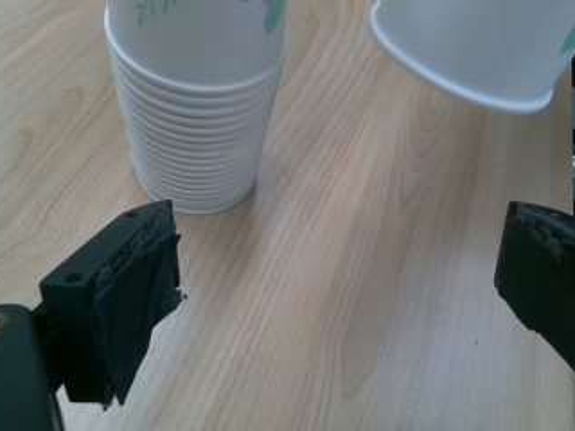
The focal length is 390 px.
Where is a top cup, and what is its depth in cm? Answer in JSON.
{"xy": [202, 42], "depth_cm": 13.0}
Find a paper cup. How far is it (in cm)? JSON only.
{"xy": [493, 49], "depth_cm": 10.9}
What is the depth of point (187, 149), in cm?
17.3
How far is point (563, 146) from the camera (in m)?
0.333
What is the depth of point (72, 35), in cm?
26.7
